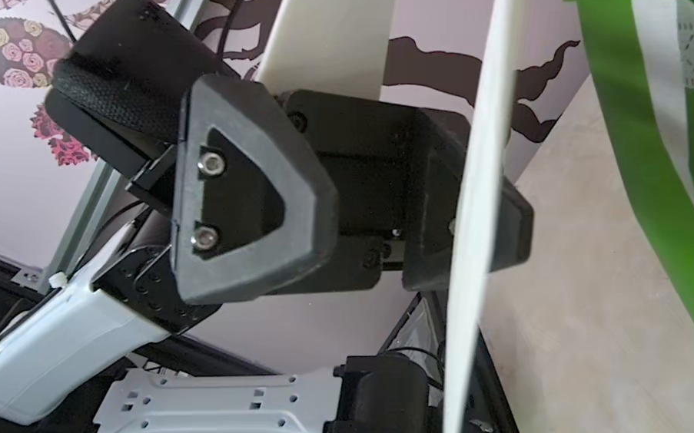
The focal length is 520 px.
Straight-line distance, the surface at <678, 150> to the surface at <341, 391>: 13.0 in.
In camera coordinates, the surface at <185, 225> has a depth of 6.7 in.
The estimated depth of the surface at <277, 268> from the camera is 5.1 in.
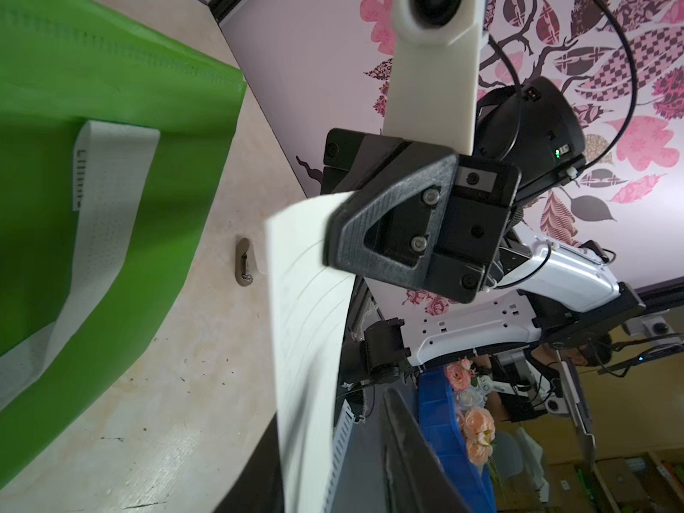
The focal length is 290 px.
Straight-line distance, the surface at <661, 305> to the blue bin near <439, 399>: 21.1 in.
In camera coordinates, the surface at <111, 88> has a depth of 3.9 in.
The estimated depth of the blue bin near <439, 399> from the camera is 31.4 in.
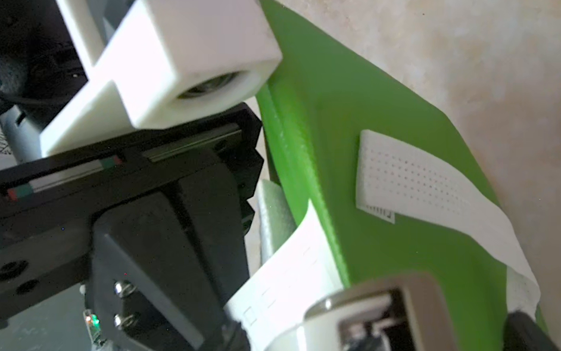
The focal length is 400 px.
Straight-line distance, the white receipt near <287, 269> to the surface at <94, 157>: 3.6 in.
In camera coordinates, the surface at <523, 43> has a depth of 12.0 in.
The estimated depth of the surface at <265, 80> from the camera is 4.5 in.
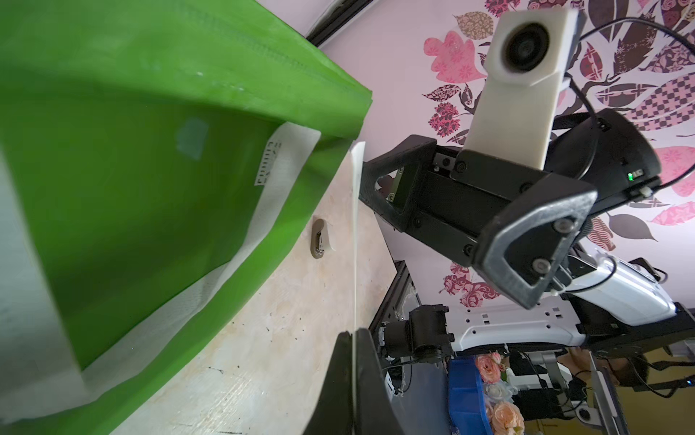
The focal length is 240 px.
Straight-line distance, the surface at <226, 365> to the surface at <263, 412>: 2.8 in.
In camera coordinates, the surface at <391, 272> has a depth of 28.0 in.
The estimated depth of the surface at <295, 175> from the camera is 5.7 in.
